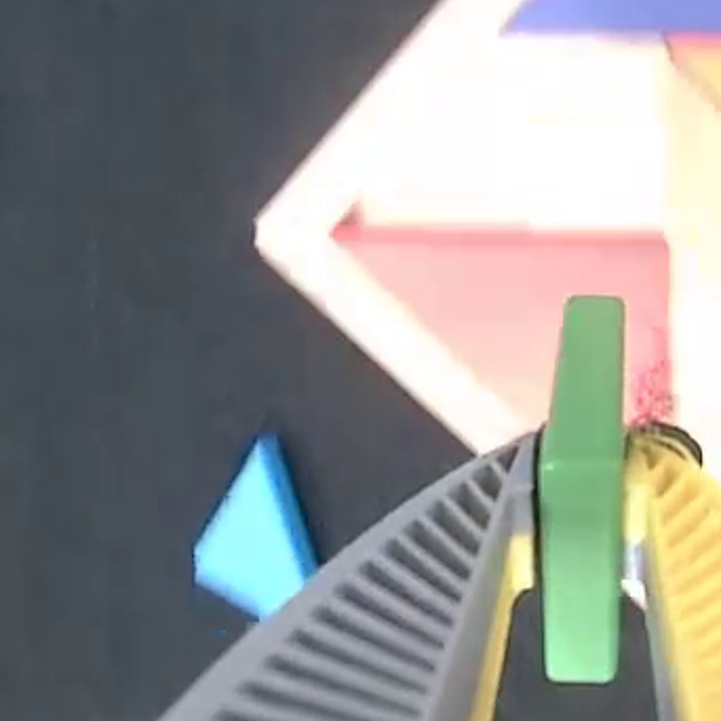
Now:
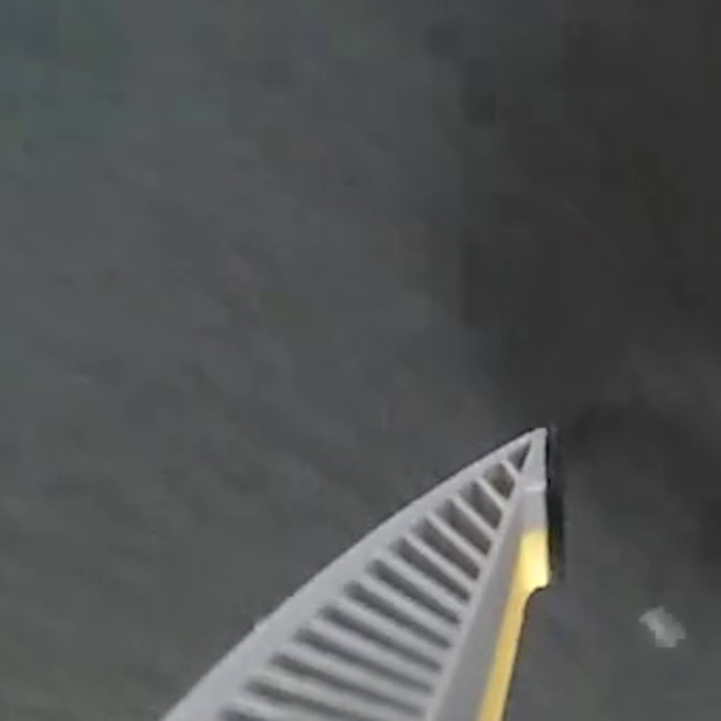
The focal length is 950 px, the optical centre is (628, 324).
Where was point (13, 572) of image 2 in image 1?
out of view
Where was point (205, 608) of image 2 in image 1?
out of view
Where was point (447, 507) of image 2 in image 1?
on the gripper
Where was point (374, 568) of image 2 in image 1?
on the gripper
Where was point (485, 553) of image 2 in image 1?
on the gripper
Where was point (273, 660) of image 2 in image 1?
on the gripper
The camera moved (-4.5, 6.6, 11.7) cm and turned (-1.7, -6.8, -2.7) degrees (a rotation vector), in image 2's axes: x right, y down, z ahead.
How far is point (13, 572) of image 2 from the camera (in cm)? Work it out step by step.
Same point in image 1: out of view, so can't triangulate
Depth by eye ~ 17.0 cm
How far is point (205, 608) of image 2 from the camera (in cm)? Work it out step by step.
Same point in image 1: out of view, so can't triangulate
Depth by eye ~ 16.5 cm
